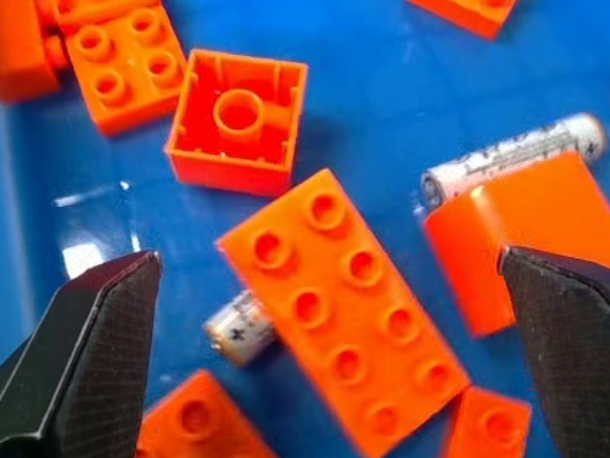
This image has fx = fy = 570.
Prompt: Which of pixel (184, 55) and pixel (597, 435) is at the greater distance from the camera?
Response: The more distant is pixel (184, 55).

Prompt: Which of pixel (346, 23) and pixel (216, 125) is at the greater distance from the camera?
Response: The more distant is pixel (346, 23).

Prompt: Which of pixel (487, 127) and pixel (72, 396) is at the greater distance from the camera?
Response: The more distant is pixel (487, 127).

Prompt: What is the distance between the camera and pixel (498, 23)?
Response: Approximately 17 centimeters.

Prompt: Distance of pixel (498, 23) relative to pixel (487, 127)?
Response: I'd say 3 centimeters.

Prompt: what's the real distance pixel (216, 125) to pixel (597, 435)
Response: About 10 centimeters, straight-line.

